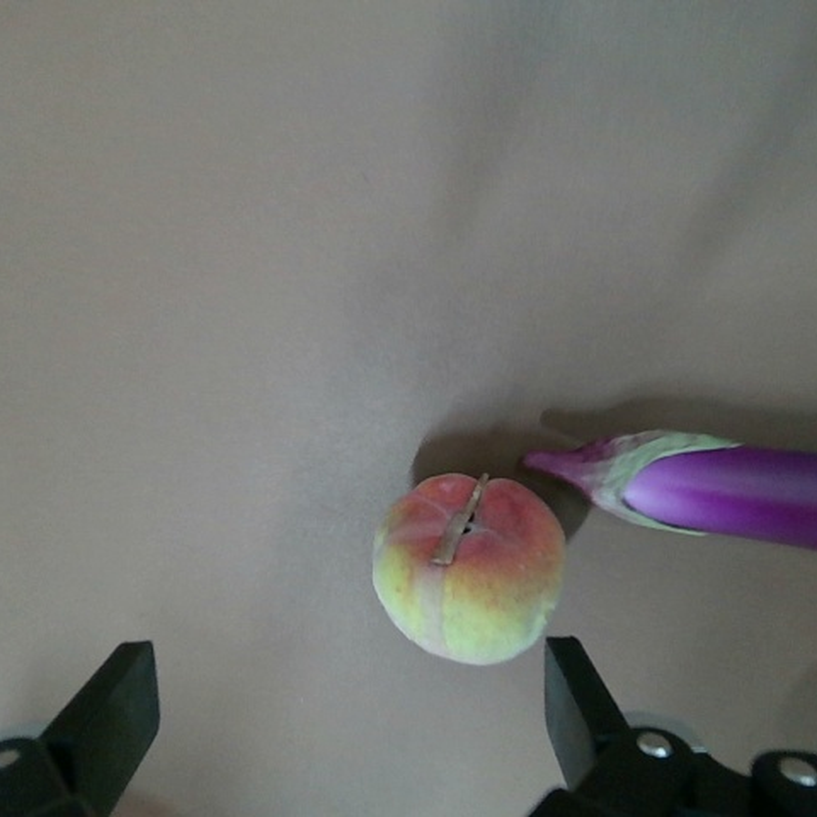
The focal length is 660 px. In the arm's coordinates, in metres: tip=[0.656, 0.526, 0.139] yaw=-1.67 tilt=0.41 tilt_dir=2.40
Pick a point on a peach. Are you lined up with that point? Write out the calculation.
Peach: pixel (468, 552)
Where the gripper would land: (446, 417)
Gap right in the picture ~ 0.019 m
Gap up in the picture ~ -0.022 m
Picture right, in the arm's axes = (cos(yaw), sin(yaw)) = (cos(-1.67), sin(-1.67)) = (-0.099, -0.995)
Picture up, in the arm's axes = (-sin(yaw), cos(yaw)) = (0.995, -0.099)
Move = gap right * picture right + gap up * picture up = 0.019 * (-0.099, -0.995) + (-0.022) * (0.995, -0.099) = (-0.024, -0.017) m
Goal = tip + move = (0.656, 0.526) + (-0.024, -0.017) = (0.632, 0.509) m
Distance to move = sqrt((-0.024)**2 + (-0.017)**2) = 0.029 m
Lined up (within 0.02 m)? 0.029 >= 0.02, so no
